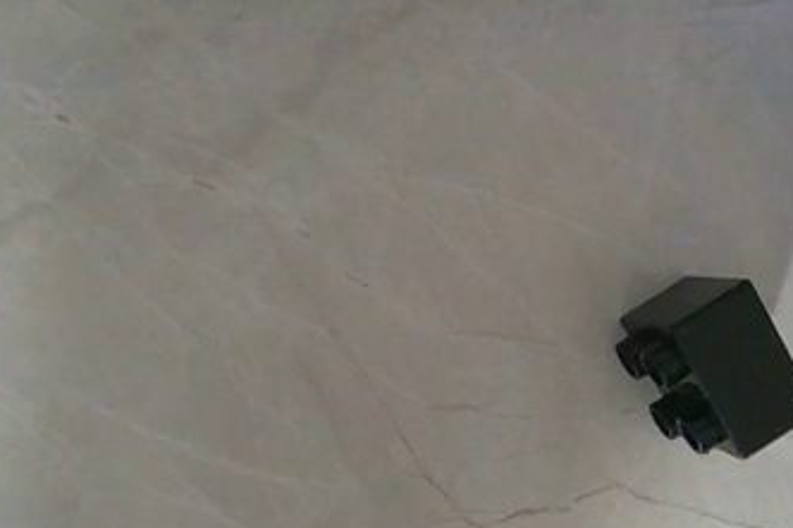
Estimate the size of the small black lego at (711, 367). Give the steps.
Physical size ~ 3.9 cm
Edges: (668, 290), (758, 450)
Size in pixels = sqrt((758 - 668)**2 + (450 - 290)**2) = 184 px
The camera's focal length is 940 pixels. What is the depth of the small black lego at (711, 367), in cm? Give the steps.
Distance = focal length * physical size / size in pixels = 940 * 3.9 / 184 = 19.9 cm
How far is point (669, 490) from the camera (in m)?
0.219
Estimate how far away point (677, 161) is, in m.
0.214
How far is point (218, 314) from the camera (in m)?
0.204
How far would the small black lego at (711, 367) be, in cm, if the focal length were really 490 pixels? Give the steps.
Distance = focal length * physical size / size in pixels = 490 * 3.9 / 184 = 10.4 cm
